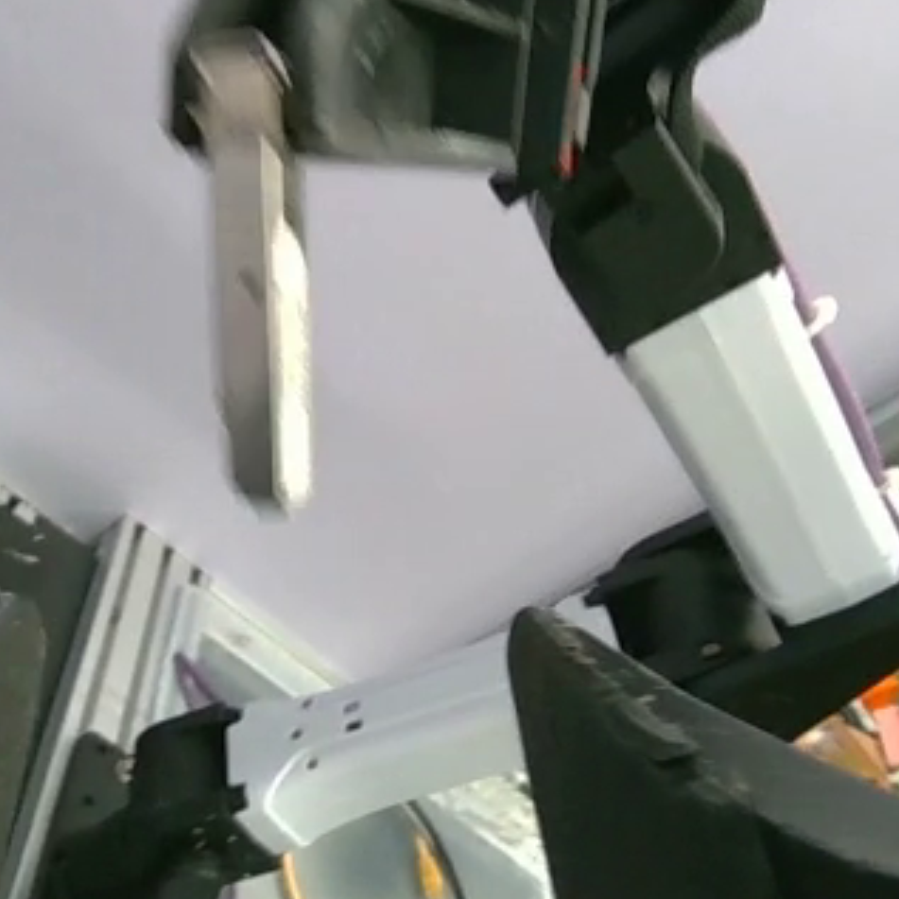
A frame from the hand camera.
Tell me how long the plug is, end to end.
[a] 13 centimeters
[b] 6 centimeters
b
